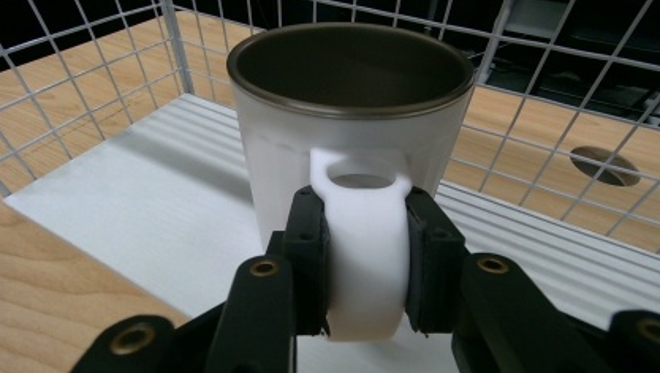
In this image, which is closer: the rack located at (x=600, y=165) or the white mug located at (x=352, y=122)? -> The white mug, I think.
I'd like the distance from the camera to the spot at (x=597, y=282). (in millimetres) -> Depth: 179 mm.
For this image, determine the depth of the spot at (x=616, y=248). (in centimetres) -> It's 19 cm away.
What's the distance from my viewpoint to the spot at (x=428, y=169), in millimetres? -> Around 103 mm.
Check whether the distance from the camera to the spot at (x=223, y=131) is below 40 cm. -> Yep
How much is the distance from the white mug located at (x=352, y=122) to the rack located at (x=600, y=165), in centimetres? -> It comes to 17 cm.
